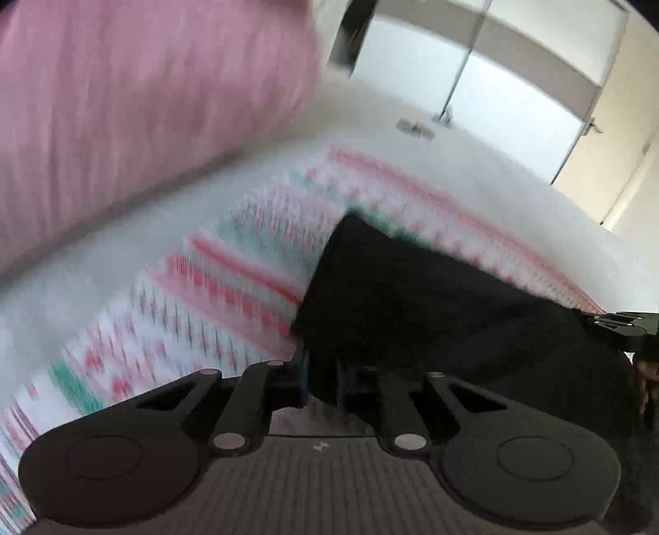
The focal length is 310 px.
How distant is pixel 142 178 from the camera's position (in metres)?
0.193

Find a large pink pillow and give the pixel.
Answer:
[136, 107]

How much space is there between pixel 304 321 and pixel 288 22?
23.2 centimetres

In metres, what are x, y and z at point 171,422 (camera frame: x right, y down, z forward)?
(-0.037, 0.034, 0.062)

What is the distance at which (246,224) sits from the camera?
0.249 metres

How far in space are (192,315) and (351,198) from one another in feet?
0.702

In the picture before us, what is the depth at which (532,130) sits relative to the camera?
1.337 meters

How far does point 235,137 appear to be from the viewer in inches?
9.23

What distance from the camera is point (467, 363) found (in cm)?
20.3

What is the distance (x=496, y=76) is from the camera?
1.251 meters

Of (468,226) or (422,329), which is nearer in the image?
(422,329)

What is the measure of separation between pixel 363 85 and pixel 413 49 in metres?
0.789

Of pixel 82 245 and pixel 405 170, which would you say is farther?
pixel 405 170

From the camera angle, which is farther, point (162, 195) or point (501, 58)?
point (501, 58)

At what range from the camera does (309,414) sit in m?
0.157

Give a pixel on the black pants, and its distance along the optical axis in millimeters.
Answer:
[433, 313], 220 millimeters

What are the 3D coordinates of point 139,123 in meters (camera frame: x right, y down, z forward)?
(-0.112, -0.097, 0.143)

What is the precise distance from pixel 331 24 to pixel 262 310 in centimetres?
190.5

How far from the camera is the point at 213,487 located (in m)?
0.045
